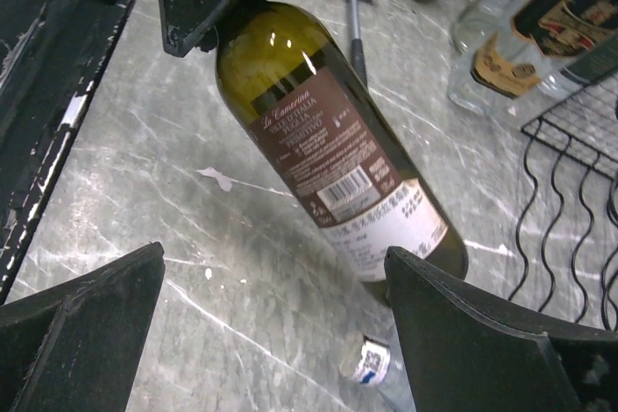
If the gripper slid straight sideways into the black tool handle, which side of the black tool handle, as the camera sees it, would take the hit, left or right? left
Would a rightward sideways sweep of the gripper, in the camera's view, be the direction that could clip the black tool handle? yes
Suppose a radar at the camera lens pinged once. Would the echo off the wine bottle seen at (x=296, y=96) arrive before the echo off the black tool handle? yes
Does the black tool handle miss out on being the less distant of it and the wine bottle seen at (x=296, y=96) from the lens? yes
